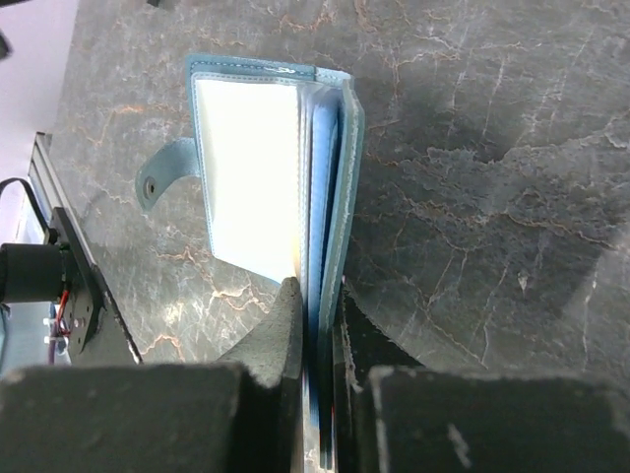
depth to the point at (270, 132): 17.4 centimetres
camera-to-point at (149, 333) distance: 33.7 centimetres
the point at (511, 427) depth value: 3.1 centimetres
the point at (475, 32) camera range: 15.4 centimetres
